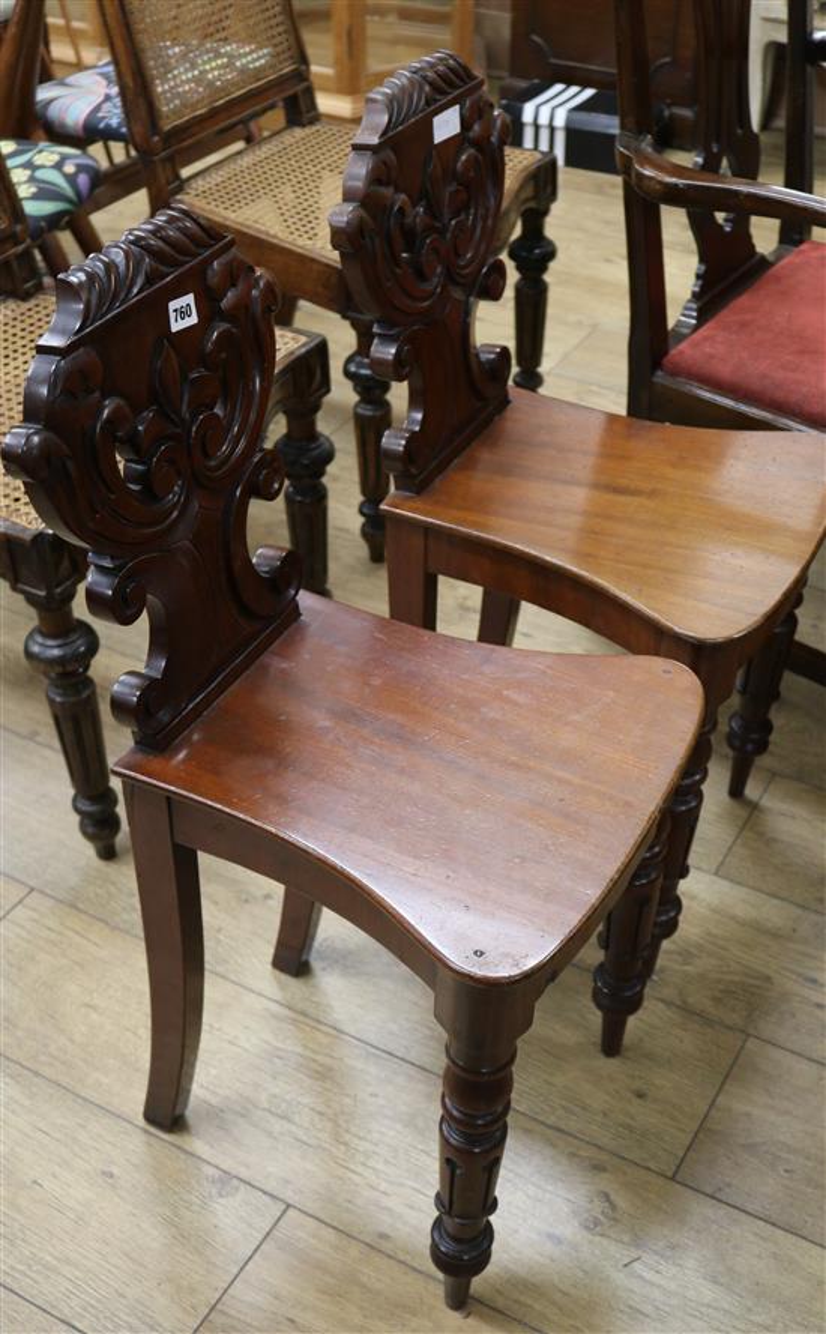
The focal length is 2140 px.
In terms of distance to the camera, between the point at x=485, y=430 and the chair seat located at x=443, y=774 the larger belongs to the point at x=485, y=430.
Relative to the camera, the ornate carved crest located at x=427, y=253 sits at a depth of 186 centimetres.
The distance from the camera to the point at x=675, y=643 is 182 centimetres.
From the viewpoint of this photo, the point at x=304, y=1136 is 201 centimetres away.
The point at x=601, y=562 has a depth from the camera of 188 centimetres.
The segment joining the ornate carved crest located at x=427, y=253 and the chair seat located at x=443, y=774 has a length of 48 centimetres.
Straight-line distance, the point at x=601, y=562 to the point at x=304, y=1136: 61 centimetres.
